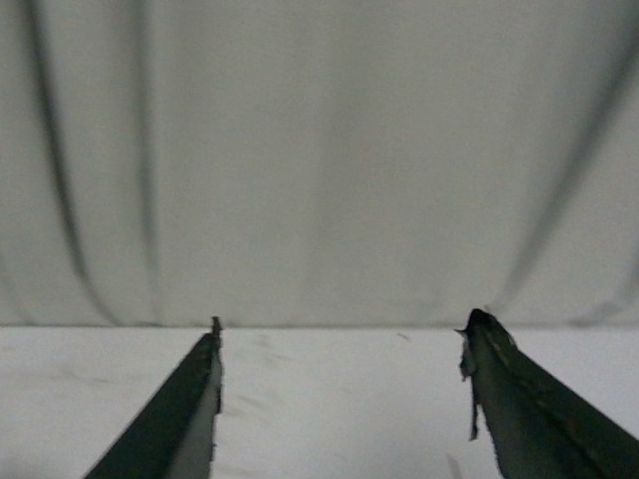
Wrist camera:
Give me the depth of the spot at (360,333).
Around 575 millimeters
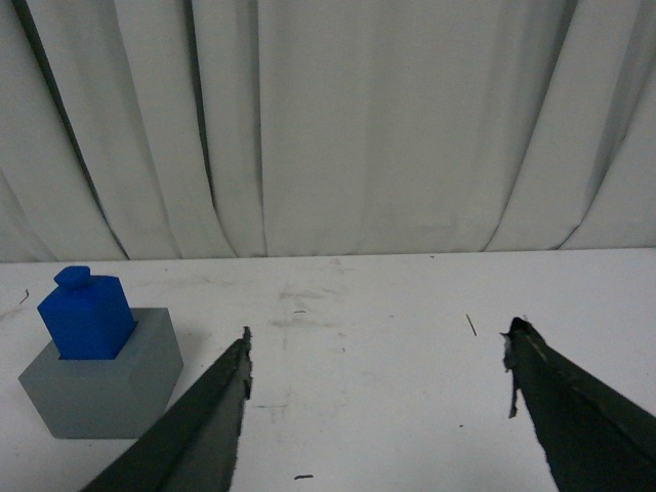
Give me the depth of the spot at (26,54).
Around 438 millimeters
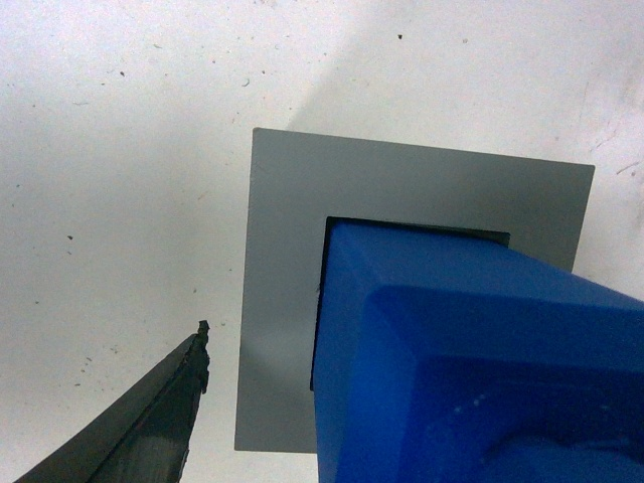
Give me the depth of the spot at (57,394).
Around 194 millimeters
